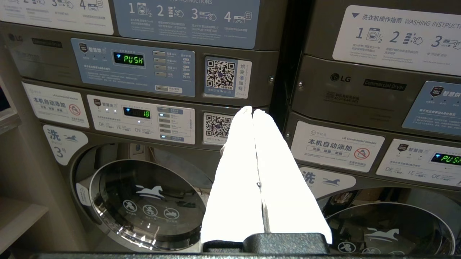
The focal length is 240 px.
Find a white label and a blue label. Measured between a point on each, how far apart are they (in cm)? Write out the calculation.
White label: at (325, 146), depth ~ 56.2 cm
Blue label: at (213, 22), depth ~ 46.1 cm
Difference across the image ~ 35.5 cm
Depth difference = 56.2 - 46.1 = 10.1 cm
Distance = sqrt(difference across the image**2 + depth difference**2) = sqrt(35.5**2 + 10.1**2) = 36.9 cm
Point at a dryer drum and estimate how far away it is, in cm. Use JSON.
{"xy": [148, 204], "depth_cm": 80.1}
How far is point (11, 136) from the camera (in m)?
0.748
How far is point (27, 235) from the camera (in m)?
1.052
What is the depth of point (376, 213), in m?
0.661
